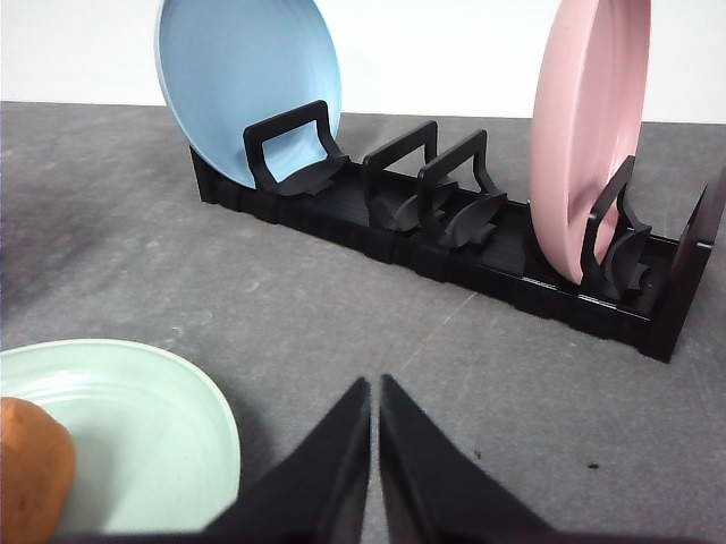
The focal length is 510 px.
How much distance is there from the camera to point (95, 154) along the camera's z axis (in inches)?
23.25

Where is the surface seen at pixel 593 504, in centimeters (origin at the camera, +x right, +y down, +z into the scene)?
(9.7, 10.3, 22.6)

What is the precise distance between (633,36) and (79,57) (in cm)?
73.1

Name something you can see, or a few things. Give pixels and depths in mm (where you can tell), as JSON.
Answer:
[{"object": "black dish rack", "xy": [453, 243], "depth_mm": 373}, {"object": "pink plate", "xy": [584, 132]}]

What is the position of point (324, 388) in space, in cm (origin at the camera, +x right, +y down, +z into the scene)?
(-2.7, 6.6, 28.5)

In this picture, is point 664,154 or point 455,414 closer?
point 455,414

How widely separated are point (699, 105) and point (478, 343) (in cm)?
53.9

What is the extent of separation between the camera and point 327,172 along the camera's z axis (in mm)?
493

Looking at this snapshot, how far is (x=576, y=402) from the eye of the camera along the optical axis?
0.274 meters

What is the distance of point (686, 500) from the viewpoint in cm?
22.7

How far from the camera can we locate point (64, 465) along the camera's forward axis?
217 mm

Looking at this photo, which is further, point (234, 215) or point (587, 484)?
point (234, 215)

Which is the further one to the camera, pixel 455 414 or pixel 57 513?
pixel 455 414

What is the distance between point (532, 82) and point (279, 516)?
0.689 meters

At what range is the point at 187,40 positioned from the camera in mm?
405

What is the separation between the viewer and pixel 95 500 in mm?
226

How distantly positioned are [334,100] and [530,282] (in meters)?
0.301

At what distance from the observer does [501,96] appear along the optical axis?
67.9cm
